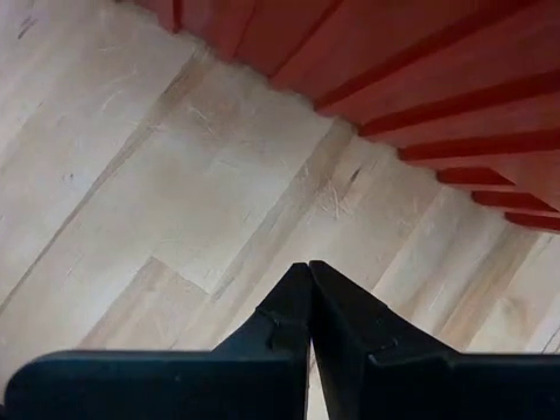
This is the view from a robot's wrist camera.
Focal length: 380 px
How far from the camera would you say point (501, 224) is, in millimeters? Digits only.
270
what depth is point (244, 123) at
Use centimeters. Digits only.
22
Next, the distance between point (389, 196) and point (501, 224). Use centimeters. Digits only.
9
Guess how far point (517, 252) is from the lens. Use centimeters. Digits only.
28
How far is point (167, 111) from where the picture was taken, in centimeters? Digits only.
21
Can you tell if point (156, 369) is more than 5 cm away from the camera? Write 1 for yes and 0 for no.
0
